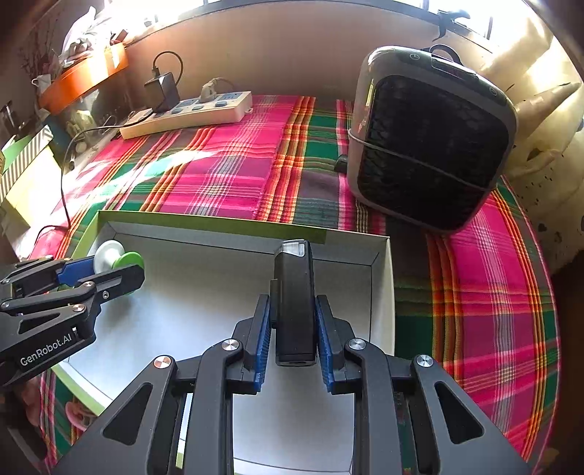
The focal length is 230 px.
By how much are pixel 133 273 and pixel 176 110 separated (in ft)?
0.953

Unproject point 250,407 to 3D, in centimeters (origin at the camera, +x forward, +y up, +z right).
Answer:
(10.4, -9.4, -2.3)

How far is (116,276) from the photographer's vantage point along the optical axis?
0.377ft

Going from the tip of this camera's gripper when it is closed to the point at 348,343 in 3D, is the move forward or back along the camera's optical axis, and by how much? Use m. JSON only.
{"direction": "back", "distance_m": 0.052}

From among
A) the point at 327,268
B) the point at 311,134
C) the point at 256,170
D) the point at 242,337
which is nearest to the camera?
the point at 242,337

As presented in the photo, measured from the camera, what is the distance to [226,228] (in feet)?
0.462

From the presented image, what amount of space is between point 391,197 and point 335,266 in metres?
0.066

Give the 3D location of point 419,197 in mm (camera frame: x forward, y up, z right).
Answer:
(139, 34, 92)

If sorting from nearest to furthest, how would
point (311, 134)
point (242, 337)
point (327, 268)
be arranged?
point (242, 337) < point (327, 268) < point (311, 134)

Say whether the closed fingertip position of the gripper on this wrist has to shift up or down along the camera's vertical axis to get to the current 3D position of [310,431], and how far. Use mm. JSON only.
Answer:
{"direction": "down", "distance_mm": 70}

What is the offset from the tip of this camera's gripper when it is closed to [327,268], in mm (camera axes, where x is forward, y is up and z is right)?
(21, 21, 24)

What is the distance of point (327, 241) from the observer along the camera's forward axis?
5.25 inches

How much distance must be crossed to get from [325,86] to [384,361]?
1.441 feet

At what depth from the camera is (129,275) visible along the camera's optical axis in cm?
12.2

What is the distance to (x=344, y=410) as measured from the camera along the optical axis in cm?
10.1

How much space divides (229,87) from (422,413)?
1.516 ft

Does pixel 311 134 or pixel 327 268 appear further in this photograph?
pixel 311 134

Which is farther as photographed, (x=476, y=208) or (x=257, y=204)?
(x=257, y=204)

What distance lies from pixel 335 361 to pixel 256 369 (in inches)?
1.09

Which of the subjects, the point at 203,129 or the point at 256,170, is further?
the point at 203,129

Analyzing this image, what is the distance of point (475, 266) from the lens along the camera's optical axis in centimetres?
14.8

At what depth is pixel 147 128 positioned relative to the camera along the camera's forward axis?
290mm

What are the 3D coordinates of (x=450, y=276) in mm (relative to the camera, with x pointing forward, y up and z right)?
(144, -25, 128)

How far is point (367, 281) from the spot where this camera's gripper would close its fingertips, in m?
0.054

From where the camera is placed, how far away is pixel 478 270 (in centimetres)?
14.5

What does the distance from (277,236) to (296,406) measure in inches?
4.09

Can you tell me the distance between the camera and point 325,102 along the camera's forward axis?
1.045 ft
